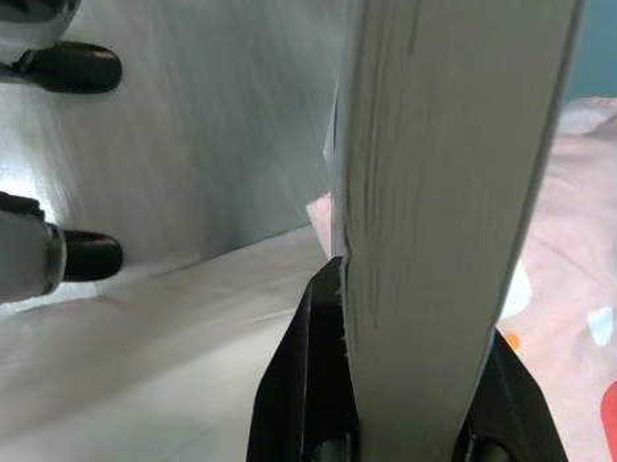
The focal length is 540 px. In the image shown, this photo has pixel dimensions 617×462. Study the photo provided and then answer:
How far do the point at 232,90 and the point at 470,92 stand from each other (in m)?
0.758

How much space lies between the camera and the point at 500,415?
0.217ft

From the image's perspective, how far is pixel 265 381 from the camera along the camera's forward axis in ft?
0.230

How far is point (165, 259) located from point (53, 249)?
13.14 inches

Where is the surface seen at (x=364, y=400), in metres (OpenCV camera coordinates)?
(0.007, 0.021, 0.065)

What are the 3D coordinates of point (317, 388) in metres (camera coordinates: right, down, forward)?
(0.001, 0.019, 0.067)

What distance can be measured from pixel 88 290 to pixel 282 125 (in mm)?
351

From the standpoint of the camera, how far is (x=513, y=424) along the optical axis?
6.5 cm

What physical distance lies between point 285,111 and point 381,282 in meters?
0.762

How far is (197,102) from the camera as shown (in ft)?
2.493

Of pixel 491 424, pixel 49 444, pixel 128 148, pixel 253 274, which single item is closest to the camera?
pixel 491 424

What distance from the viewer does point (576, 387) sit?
1.114 ft

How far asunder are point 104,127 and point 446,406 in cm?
74.4

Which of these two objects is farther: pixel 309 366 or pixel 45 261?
pixel 45 261

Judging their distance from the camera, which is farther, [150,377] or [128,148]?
[128,148]

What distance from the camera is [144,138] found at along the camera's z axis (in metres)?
0.742

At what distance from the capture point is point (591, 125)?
0.470 meters

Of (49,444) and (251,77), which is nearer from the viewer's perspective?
(49,444)

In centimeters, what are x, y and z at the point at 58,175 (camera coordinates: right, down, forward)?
(-32.8, -7.4, 71.7)

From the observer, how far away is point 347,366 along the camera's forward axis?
7.0 centimetres

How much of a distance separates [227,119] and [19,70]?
0.869 feet

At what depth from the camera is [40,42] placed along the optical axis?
462 mm

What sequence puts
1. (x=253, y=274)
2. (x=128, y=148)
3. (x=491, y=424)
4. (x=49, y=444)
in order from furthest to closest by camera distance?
(x=128, y=148) → (x=253, y=274) → (x=49, y=444) → (x=491, y=424)
